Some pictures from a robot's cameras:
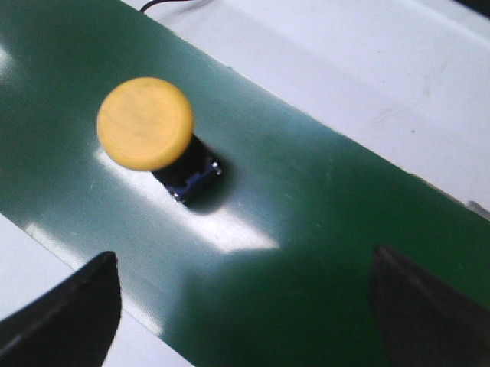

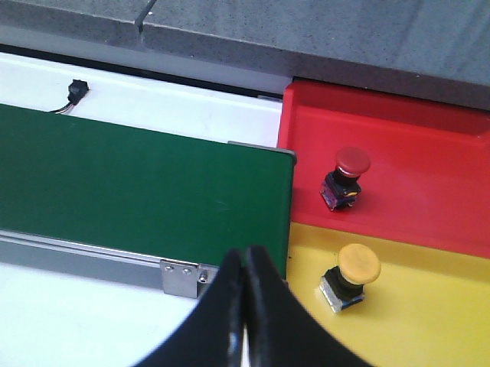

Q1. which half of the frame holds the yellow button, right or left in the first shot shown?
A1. left

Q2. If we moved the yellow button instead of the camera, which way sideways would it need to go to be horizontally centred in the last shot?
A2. left

